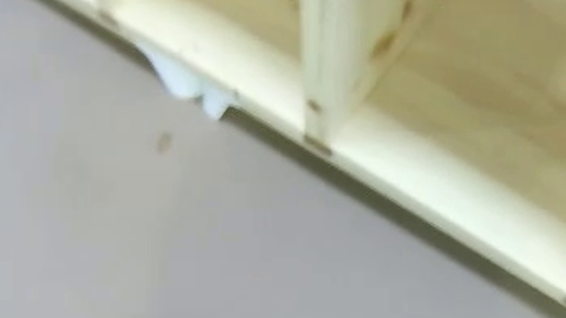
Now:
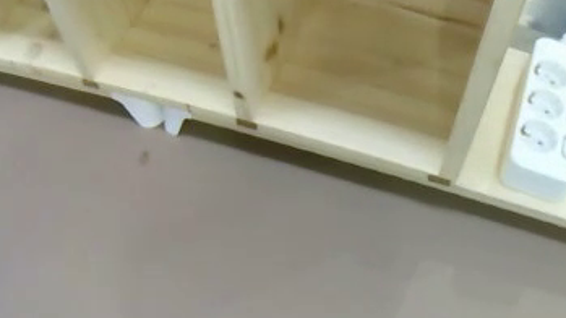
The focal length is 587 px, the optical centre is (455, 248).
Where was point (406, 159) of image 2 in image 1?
[544, 267]
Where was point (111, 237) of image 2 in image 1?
[93, 249]
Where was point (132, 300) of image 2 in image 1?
out of view
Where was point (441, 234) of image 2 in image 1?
out of view
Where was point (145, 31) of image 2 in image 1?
out of view
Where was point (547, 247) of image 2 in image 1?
out of view
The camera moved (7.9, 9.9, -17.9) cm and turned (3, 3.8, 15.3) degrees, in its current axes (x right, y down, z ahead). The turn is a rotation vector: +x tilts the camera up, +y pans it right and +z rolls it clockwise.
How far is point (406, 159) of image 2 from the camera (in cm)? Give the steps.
In image 1: (544, 267)
Lens distortion: small
Corrected for the turn = (544, 267) rotated by (-3, -3.8, -15.3) degrees = (511, 278)
Disparity in y = 278 - 159 = 119 px
Pixels from centre = 278 - 248 = 30 px
Depth = (focal length * move down - pixels from centre * move ahead) / disparity = (587 * 9.9 - 30 * (-17.9)) / 119 = (5811.3 - (-537)) / 119 = 6348.3 / 119 = 53.3 cm
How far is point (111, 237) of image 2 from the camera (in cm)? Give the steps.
In image 1: (93, 249)
Lens distortion: too large to triangulate
Depth: about 51.6 cm
